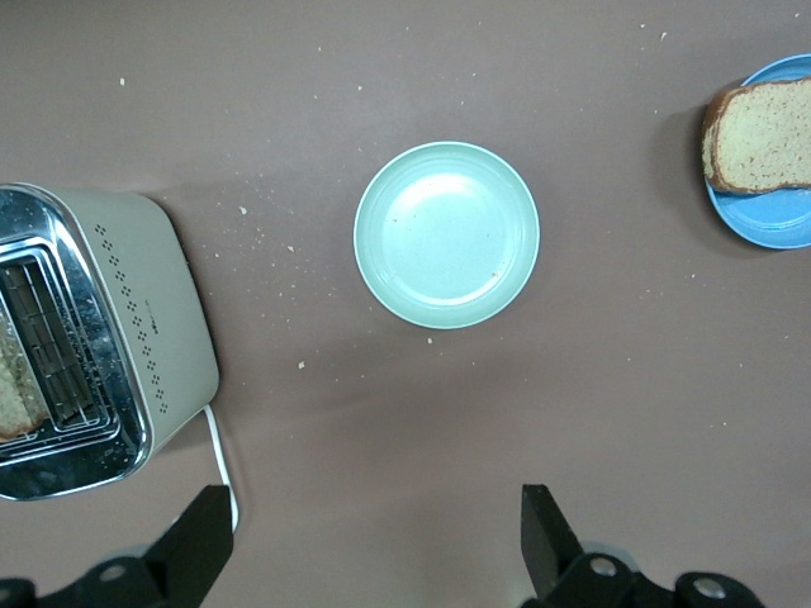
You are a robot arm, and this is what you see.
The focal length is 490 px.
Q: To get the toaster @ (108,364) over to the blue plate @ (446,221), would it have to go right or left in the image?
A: right
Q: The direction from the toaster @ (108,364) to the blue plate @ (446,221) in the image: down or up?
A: up
